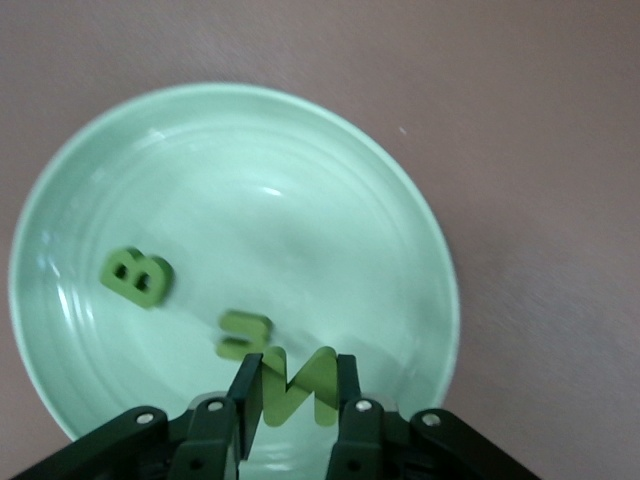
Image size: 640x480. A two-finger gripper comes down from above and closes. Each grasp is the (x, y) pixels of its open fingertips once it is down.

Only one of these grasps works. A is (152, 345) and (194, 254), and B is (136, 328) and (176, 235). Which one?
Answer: B

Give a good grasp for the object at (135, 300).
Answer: [[118, 234], [160, 317]]

